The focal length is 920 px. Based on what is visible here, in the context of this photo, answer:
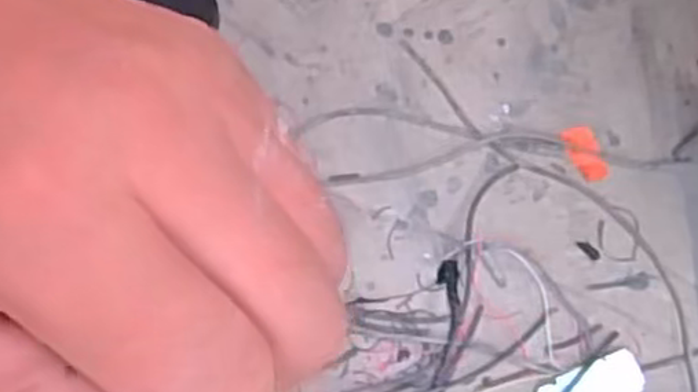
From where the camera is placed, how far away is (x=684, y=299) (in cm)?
80.6

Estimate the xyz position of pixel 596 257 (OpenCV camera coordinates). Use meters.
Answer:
(0.205, 0.052, 0.806)

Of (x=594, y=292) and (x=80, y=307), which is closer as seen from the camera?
(x=80, y=307)

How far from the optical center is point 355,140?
31.43 inches

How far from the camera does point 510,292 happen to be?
0.788 m

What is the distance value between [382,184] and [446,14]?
0.166 m

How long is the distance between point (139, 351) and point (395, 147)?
676mm

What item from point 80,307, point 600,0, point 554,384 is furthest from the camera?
point 600,0

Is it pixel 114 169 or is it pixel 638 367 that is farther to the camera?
pixel 638 367

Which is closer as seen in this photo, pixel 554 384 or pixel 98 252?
pixel 98 252

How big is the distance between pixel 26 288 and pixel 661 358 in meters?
0.737

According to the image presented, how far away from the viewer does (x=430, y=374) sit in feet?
2.497

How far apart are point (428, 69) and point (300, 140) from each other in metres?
0.130

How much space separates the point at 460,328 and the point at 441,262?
0.184ft

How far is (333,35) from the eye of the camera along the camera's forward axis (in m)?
0.814

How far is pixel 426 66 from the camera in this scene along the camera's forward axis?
819mm

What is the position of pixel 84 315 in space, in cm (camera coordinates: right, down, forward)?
(-3.9, 1.8, 13.2)

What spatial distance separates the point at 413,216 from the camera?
790mm

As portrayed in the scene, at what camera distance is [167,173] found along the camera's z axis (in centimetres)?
14.1

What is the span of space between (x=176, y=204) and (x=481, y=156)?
26.86 inches

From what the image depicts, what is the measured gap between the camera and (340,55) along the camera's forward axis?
0.812 metres

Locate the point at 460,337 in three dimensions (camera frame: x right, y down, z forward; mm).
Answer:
(90, 116, 772)

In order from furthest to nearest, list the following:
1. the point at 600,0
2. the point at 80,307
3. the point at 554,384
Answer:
the point at 600,0 > the point at 554,384 > the point at 80,307
